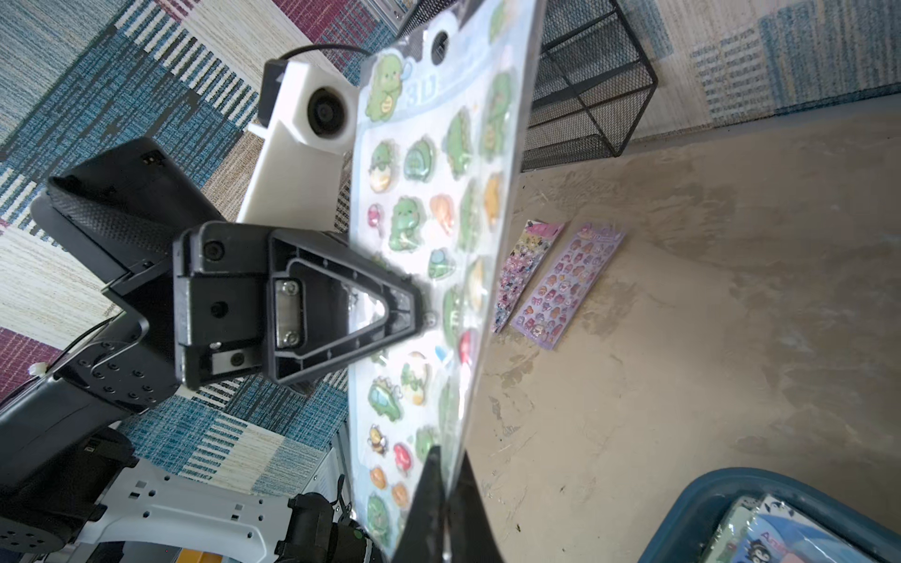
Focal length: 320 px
To get my fingers lined up with the lilac sheet at (571, 285), which way and how far do I move sideways?

right 188 millimetres

Forward distance along the gripper's pointing direction, fingertips to the lilac sheet at (571, 285)?

~366 millimetres

